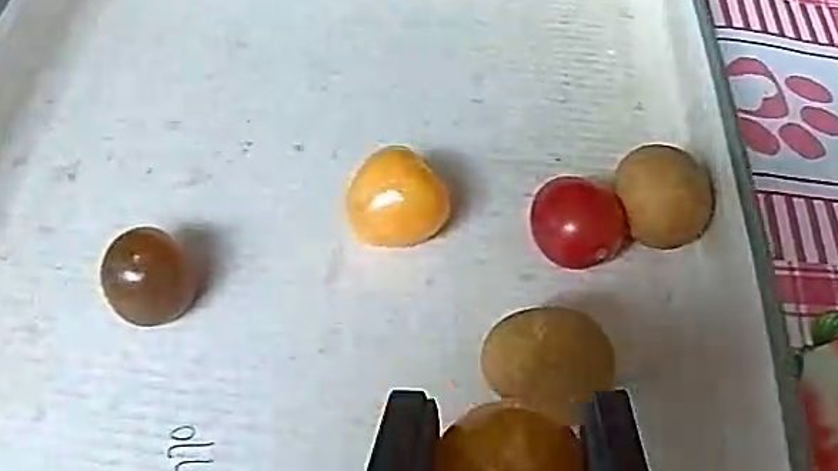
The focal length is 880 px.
Compared to 60 mm, is the yellow cherry tomato at (394, 203) wider?
No.
I need the width of the red tomato at (576, 216). Roughly is fine.
23 mm.
Is the red tomato at (576, 216) nearer to the camera than the white tray at (211, 36), or the other way round?
The red tomato.
Looking at this photo, what's the depth of the yellow cherry tomato at (394, 203)? Roughly is fine.
203 mm.
